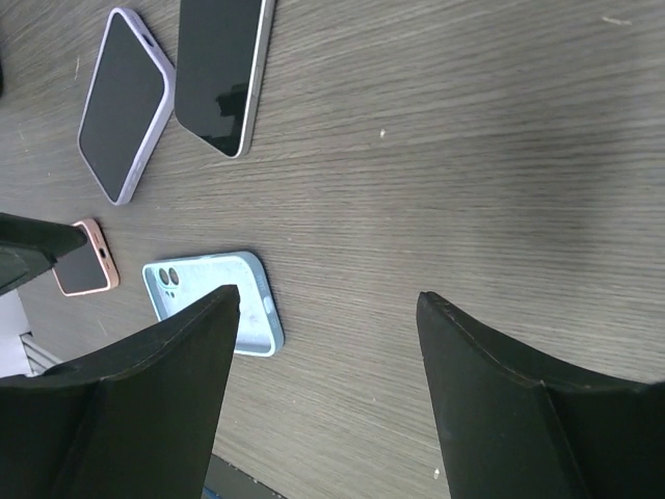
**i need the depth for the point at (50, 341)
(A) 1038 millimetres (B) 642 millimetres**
B

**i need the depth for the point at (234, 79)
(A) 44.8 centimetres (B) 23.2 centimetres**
B

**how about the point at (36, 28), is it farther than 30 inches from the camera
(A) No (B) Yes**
A

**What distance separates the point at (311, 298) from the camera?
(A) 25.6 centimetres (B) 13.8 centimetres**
A

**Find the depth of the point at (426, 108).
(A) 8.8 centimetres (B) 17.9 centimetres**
B

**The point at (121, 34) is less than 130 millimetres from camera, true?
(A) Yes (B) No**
B

